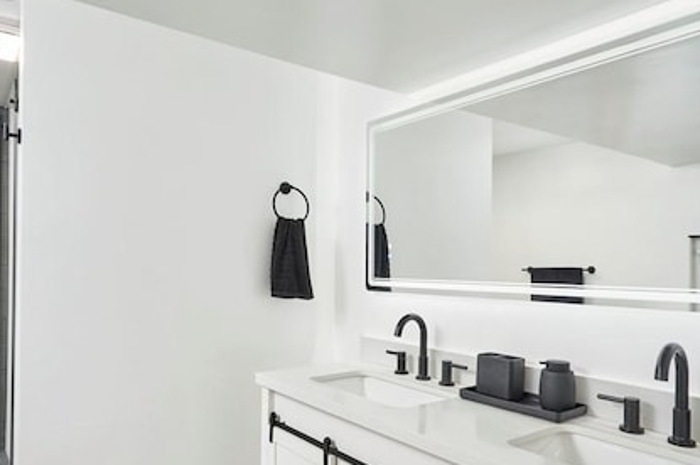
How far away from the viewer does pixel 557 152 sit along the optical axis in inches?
65.1

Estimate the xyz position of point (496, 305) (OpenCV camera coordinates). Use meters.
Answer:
(0.48, 0.25, 1.75)

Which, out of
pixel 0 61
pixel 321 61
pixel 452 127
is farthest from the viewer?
pixel 0 61

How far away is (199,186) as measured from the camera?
206cm

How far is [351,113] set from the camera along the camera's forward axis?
2401mm

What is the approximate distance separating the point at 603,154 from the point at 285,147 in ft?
4.27

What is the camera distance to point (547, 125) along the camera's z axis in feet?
5.49

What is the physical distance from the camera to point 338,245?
2.45 metres

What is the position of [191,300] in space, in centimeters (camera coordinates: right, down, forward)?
(-64, 28, 202)

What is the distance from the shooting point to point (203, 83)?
210 cm

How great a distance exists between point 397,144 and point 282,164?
0.52 meters

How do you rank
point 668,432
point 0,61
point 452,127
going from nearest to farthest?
point 668,432 < point 452,127 < point 0,61

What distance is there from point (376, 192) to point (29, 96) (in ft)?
4.45

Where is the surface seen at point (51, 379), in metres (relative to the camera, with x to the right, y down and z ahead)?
(-1.04, 0.51, 1.67)

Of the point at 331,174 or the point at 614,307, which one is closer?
the point at 614,307

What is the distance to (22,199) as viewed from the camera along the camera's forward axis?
1654mm

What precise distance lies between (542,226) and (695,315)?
0.48 meters

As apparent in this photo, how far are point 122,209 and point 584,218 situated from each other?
61.1 inches

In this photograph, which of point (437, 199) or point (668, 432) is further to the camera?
point (437, 199)

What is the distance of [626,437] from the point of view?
1.28m

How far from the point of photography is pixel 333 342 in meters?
2.43

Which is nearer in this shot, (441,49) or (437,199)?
(441,49)

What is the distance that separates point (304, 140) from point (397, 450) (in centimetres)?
153
